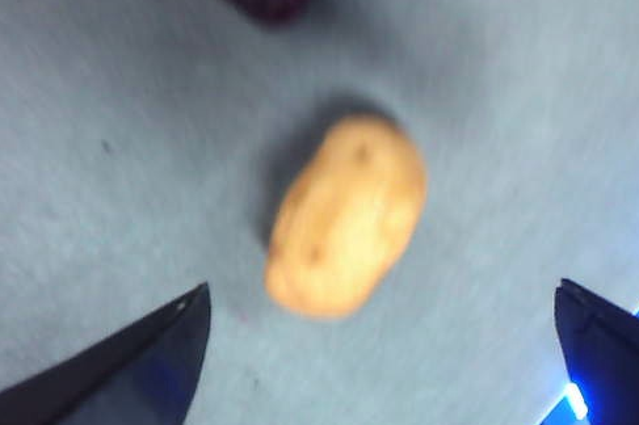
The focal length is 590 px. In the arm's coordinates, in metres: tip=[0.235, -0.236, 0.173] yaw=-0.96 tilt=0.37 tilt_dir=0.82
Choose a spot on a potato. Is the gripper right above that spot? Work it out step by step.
Potato: pixel (345, 215)
Spot straight below the gripper: (407, 245)
Error right in the image ≈ -0.025 m
Error up in the image ≈ 0.014 m
Image right, in the arm's axes = (cos(yaw), sin(yaw)) = (cos(-0.96), sin(-0.96)) = (0.574, -0.819)
Image up, in the arm's axes = (-sin(yaw), cos(yaw)) = (0.819, 0.574)
Move = error right * image right + error up * image up = -0.025 * (0.574, -0.819) + 0.014 * (0.819, 0.574) = (-0.003, 0.029) m
Target = tip + move = (0.235, -0.236) + (-0.003, 0.029) = (0.232, -0.207) m
Length of the move = sqrt((-0.003)^2 + 0.029^2) = 0.029 m
Lined up (within 0.02 m)? 0.029 >= 0.02, so no
